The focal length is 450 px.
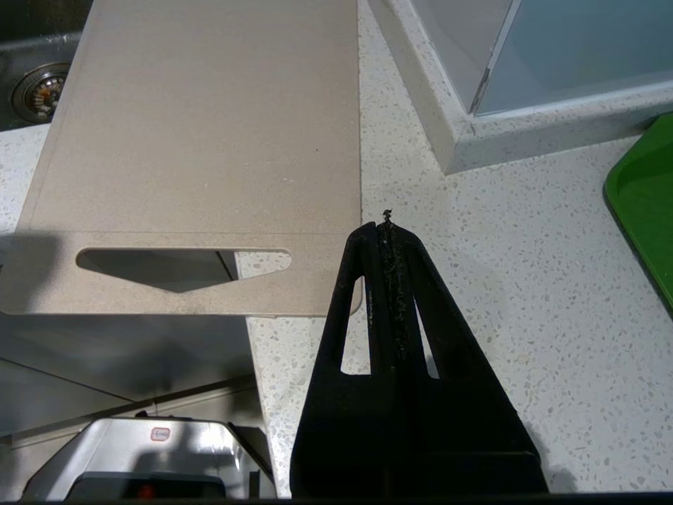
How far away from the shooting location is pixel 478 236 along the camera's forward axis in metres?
0.315

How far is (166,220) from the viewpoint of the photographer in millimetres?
325

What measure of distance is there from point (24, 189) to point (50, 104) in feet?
1.324

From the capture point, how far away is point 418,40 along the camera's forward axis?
338 millimetres

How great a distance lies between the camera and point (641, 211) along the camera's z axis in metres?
0.335

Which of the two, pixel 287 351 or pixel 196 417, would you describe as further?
pixel 196 417

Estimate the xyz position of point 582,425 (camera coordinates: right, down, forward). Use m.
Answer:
(0.144, 0.101, 0.260)

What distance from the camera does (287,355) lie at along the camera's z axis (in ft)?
0.941

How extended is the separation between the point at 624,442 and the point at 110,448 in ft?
2.821

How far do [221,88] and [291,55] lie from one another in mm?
66

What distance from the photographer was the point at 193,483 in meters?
0.797

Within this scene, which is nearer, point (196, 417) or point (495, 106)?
point (495, 106)

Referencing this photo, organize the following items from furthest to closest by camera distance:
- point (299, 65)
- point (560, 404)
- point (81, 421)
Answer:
point (81, 421) → point (299, 65) → point (560, 404)

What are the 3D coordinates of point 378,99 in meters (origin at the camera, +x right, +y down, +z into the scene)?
(0.034, -0.124, 0.366)

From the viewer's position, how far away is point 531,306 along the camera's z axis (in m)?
0.293

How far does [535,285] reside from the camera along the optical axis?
0.983 feet

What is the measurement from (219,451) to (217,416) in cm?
27.9

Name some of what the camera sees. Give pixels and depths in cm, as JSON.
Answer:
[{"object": "handle cut-out", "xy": [183, 264], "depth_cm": 32.3}, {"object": "speckled counter", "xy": [519, 295], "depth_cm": 29.6}]
